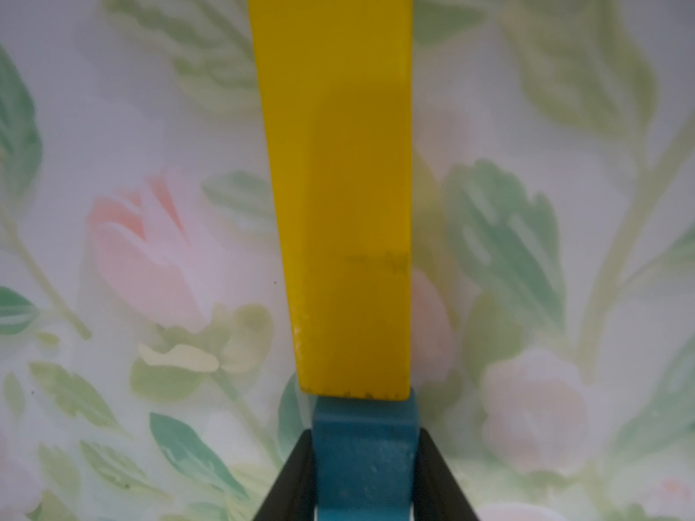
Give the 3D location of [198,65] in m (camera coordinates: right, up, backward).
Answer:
(-0.035, 0.043, -0.073)

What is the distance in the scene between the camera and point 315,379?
77 mm

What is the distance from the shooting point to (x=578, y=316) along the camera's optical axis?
75 millimetres

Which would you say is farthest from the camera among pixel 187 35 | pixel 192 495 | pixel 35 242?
pixel 192 495

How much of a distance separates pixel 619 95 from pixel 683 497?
0.380 feet

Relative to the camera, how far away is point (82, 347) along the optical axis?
0.11 m

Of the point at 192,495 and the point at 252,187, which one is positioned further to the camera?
the point at 192,495

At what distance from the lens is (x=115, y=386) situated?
115 mm

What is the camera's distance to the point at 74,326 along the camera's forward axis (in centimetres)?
10.9

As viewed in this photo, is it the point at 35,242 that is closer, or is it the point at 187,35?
the point at 187,35

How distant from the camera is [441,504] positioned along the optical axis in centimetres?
6.2

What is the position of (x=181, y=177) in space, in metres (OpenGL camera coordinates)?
(-0.045, 0.021, -0.083)

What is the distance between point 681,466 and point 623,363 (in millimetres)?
41

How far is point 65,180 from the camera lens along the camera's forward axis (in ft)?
0.30

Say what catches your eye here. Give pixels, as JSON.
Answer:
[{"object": "long yellow block", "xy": [341, 202]}]

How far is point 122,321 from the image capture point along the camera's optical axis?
10.4 centimetres

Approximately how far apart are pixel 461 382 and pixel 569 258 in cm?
4.4

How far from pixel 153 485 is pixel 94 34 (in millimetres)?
152
